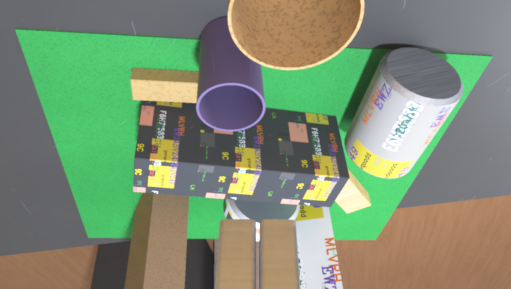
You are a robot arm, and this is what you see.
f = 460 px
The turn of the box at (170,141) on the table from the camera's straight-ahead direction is 75 deg.
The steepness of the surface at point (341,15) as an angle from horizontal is 87 deg.
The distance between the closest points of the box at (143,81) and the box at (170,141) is 0.6 cm.
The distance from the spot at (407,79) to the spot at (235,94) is 14.6 cm.
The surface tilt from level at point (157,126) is 90 deg.
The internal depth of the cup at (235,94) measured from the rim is 7.7 cm.
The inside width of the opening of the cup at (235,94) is 4.9 cm.
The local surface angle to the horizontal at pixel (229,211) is 67 deg.
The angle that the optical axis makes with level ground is 40 deg.
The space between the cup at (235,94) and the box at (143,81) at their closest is 1.7 cm.
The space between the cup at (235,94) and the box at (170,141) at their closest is 4.9 cm.
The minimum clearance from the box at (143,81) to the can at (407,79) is 14.8 cm.
